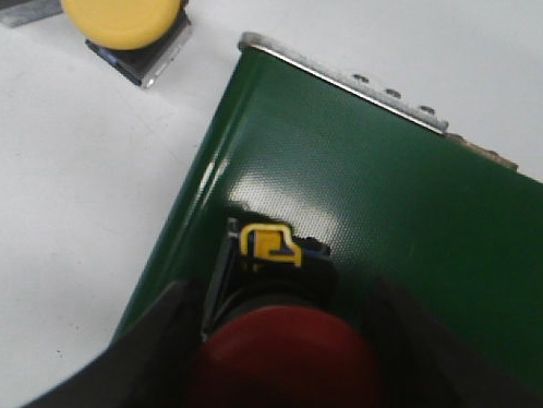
At what distance from the camera does the red button at x=281, y=396 appear?
Answer: Approximately 0.099 m.
By how much does the camera's distance to the surface at x=516, y=180 exceed its distance to the surface at x=132, y=385?
Answer: Approximately 0.121 m.
what is distance of the surface at x=185, y=130 to the camera
Answer: Approximately 0.254 m.
Give me the depth of the surface at x=25, y=191.
Answer: Approximately 0.247 m.
How far from the camera would you say the surface at x=204, y=178 is?
Answer: Approximately 0.187 m.
distance from the red button at x=281, y=396 to the surface at x=81, y=73?
Answer: Approximately 0.198 m.
How far is the surface at x=81, y=73 from me, looking through this camera?
Answer: Approximately 0.248 m.
Camera distance of the surface at x=268, y=30?
Answer: Approximately 0.255 m.
